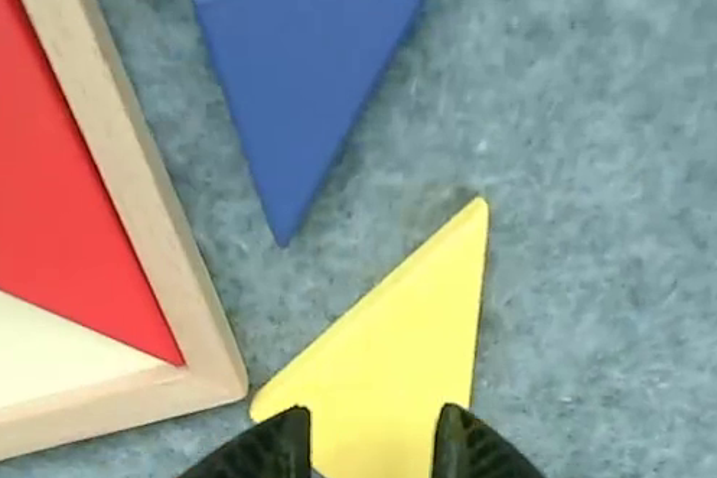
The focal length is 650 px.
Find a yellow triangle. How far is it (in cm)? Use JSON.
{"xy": [375, 379], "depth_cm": 14.4}
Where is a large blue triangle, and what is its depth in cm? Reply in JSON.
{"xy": [302, 36], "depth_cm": 11.2}
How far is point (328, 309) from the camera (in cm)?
14.3
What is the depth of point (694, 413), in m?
0.153
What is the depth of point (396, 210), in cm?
13.3
